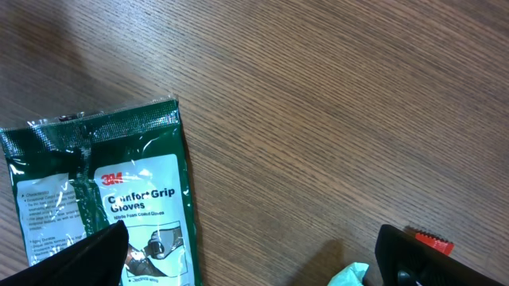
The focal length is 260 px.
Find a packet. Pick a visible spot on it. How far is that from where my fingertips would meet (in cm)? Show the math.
Where the fingertips would meet: pixel (251, 237), depth ≈ 9.5 cm
Packet: pixel (98, 165), depth ≈ 18.5 cm
Forward = object depth − fingertip depth = 18.5 − 9.5 = 9.0 cm
Right of the fingertips ≈ -11.1 cm
Down from the fingertips ≈ -1.8 cm
Distance = √(forward² + right² + down²) = √(9.0² + (-11.1)² + (-1.8)²) = 14.4 cm
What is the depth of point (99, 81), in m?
0.191
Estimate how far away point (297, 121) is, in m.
0.185
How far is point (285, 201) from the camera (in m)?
0.190
